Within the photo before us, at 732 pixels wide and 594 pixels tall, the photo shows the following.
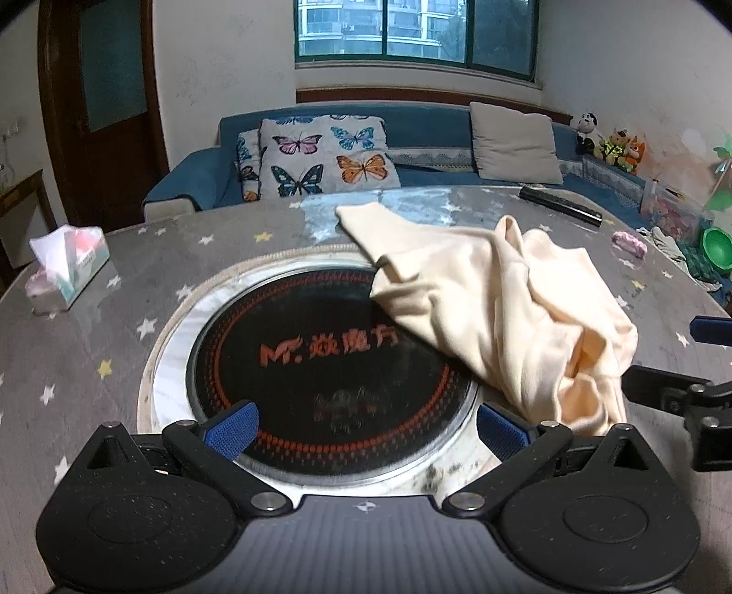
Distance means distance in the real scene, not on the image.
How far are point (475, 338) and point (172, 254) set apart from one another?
1.285 ft

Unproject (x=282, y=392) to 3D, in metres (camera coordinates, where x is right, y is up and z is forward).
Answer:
(-0.065, -0.053, 0.247)

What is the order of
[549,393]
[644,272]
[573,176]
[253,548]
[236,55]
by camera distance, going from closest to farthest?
[253,548], [549,393], [644,272], [236,55], [573,176]

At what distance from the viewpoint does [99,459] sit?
0.219 ft

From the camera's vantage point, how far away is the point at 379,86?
6.449ft

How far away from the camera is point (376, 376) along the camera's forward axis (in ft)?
0.851

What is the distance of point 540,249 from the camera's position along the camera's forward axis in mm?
360

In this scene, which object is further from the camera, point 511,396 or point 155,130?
point 155,130

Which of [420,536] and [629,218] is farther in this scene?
[629,218]

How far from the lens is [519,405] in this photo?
0.200 metres

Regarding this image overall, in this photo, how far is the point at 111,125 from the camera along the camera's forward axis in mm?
1438

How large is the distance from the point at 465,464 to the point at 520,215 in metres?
0.443

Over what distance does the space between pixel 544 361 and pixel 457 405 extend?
71mm

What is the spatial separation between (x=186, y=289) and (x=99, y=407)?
166 millimetres

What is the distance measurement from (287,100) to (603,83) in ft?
7.262

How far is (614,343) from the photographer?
9.55 inches

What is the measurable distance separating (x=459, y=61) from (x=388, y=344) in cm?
294.2

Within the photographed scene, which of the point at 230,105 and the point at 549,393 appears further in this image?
the point at 230,105

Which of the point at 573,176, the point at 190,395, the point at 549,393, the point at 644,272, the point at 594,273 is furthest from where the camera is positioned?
the point at 573,176

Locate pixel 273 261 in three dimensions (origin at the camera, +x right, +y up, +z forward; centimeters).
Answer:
(-11.1, 7.0, 38.1)

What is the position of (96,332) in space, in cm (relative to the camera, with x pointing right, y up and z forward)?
(-29.6, -1.2, 28.2)

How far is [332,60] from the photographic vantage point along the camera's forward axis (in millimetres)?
1924

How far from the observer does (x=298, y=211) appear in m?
0.485
